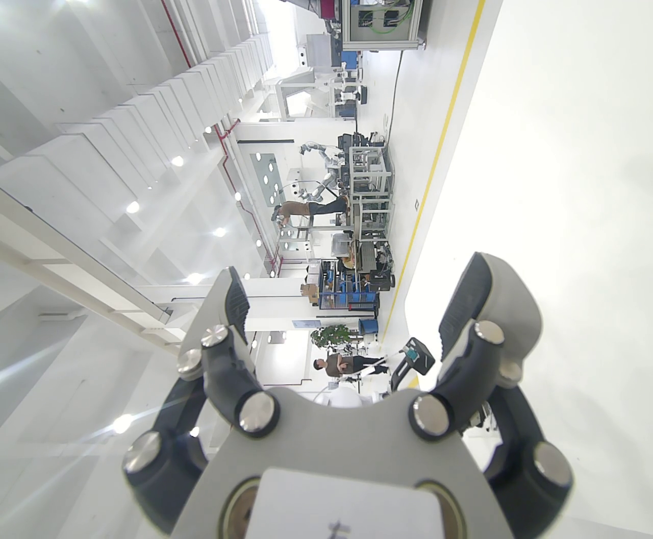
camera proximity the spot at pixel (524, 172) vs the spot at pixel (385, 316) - The spot at pixel (524, 172)
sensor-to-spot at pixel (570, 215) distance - 0.26 m
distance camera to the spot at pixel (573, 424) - 0.25 m
